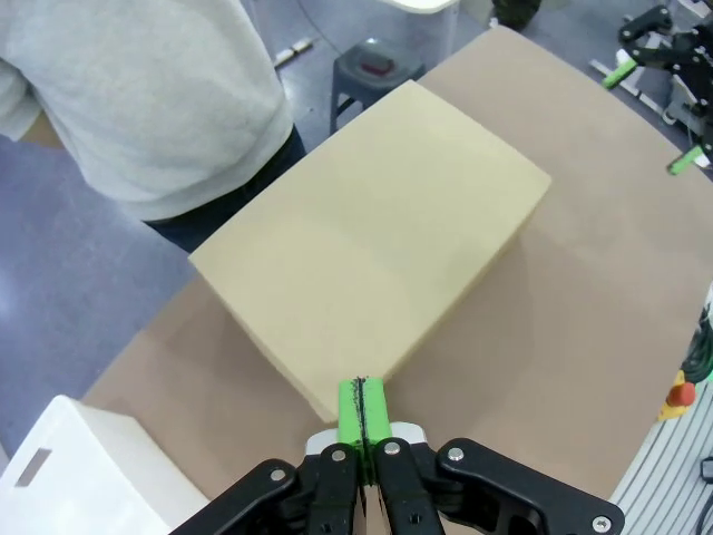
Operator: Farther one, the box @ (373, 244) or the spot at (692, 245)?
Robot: The spot at (692, 245)
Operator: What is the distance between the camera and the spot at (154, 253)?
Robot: 1.57 m
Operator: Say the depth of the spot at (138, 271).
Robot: 1.54 m
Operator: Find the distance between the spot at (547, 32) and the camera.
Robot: 1.93 m
